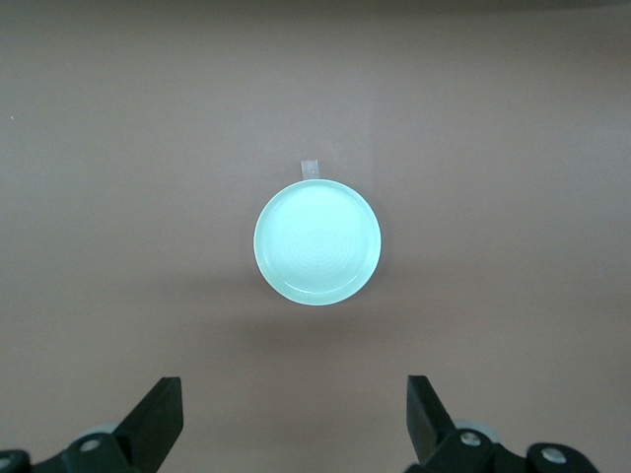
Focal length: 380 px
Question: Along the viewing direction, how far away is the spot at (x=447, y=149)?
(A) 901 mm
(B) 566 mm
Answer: (B) 566 mm

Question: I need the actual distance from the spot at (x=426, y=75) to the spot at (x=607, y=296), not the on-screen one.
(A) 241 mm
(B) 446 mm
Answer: (B) 446 mm

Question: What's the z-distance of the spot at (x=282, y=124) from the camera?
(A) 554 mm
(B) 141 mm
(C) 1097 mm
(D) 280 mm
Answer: (A) 554 mm

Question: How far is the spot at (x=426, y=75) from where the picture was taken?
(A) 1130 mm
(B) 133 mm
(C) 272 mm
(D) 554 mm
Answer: (D) 554 mm

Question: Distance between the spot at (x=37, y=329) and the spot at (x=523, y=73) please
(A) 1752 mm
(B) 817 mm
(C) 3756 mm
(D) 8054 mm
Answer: (B) 817 mm

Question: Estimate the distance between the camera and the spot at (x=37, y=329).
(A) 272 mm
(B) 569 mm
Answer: (B) 569 mm

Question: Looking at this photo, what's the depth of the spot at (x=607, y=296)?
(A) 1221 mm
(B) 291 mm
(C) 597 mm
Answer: (C) 597 mm

